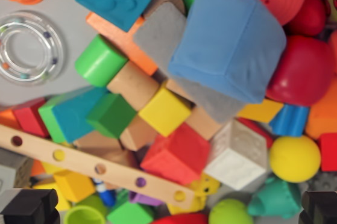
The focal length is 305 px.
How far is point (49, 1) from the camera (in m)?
0.341
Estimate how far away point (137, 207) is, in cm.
40.6
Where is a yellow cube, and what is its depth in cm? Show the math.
Location: (165, 110)
Edge pixels: (152, 127), (177, 97)
Size in pixels = √((177 - 152)² + (127 - 97)²) = 39 px
Physical size ≈ 4.7 cm
Depth = focal length × physical size / size in pixels = 305 × 4.7 / 39 = 36.8 cm
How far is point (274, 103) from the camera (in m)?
0.351
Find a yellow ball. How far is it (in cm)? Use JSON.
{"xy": [294, 159], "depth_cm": 37.1}
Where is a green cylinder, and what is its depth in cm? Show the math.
Location: (99, 61)
Edge pixels: (86, 79), (113, 46)
Size in pixels = √((113 - 86)² + (79 - 46)²) = 43 px
Physical size ≈ 4.6 cm
Depth = focal length × physical size / size in pixels = 305 × 4.6 / 43 = 32.6 cm
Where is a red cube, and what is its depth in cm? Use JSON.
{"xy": [176, 154], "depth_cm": 34.4}
